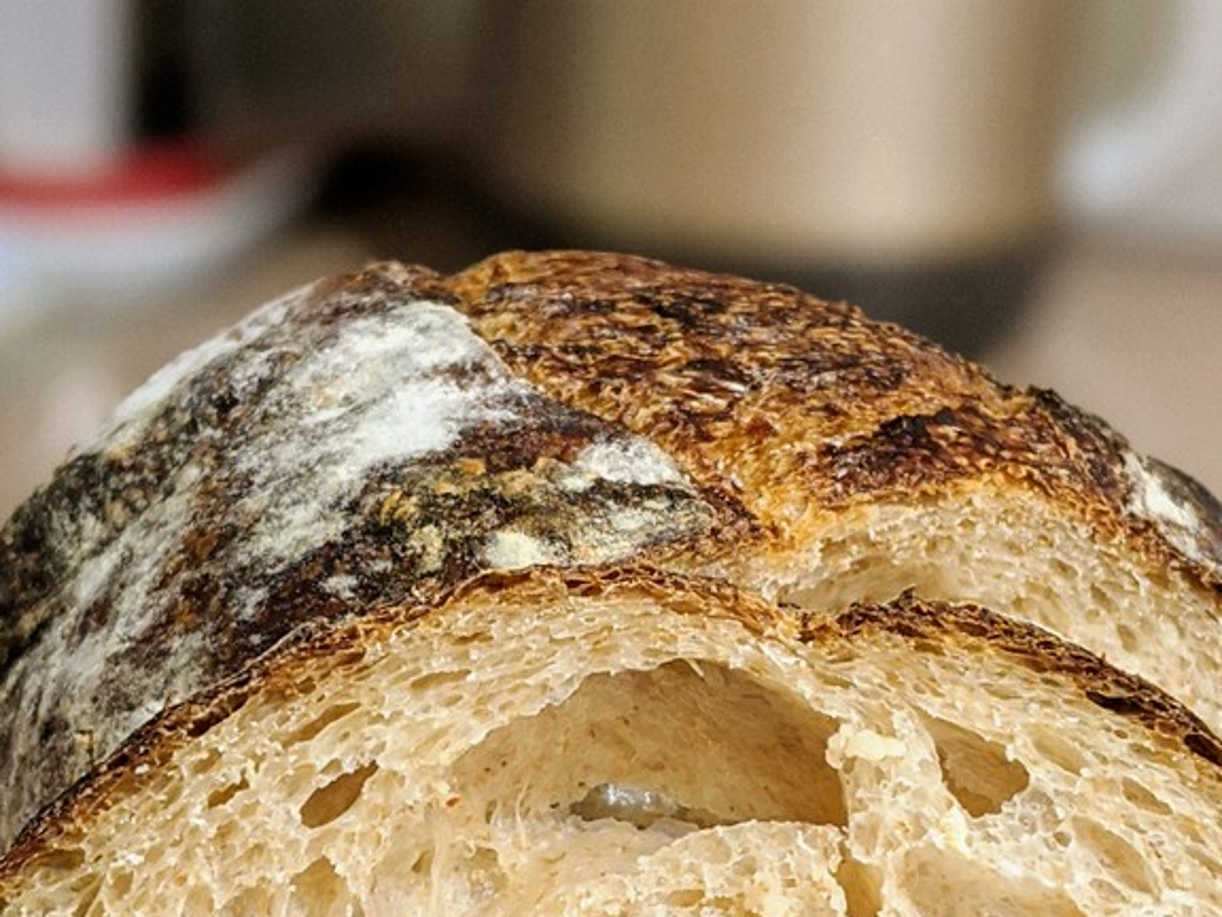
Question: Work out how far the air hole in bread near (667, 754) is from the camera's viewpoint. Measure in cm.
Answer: 27.0cm

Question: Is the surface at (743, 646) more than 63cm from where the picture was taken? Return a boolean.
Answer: false

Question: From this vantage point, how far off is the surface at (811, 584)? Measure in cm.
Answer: 27.1cm

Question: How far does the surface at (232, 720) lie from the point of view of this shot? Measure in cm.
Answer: 25.3cm

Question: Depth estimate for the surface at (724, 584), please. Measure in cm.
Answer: 25.8cm

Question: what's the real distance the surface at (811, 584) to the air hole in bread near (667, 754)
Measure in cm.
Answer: 1.7cm

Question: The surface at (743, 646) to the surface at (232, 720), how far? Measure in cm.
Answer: 3.7cm

